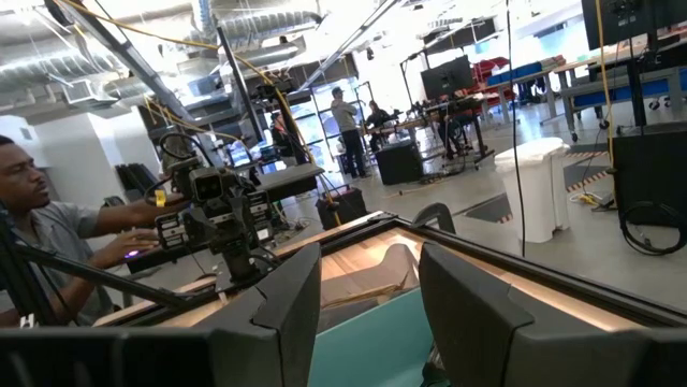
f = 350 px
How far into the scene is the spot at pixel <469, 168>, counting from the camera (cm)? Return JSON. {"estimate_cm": 454.5}
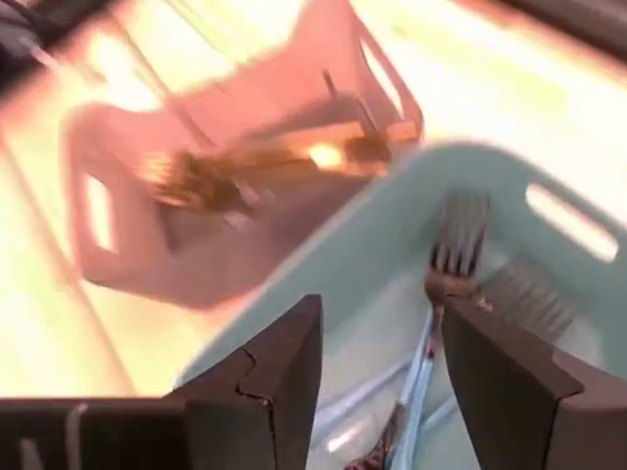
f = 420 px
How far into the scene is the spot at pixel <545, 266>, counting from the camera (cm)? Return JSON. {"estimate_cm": 22.2}
